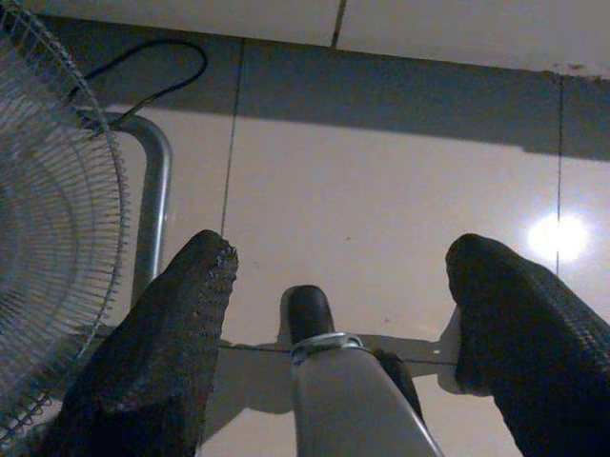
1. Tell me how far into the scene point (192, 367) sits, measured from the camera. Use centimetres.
The depth is 7.0 centimetres.
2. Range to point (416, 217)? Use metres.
Estimated at 0.645 metres.
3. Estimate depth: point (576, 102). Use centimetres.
67.9 centimetres.
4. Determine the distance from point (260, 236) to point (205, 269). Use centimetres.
Somewhere around 55.3 centimetres.
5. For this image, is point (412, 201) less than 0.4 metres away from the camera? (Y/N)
N
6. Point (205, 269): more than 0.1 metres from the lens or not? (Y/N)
N
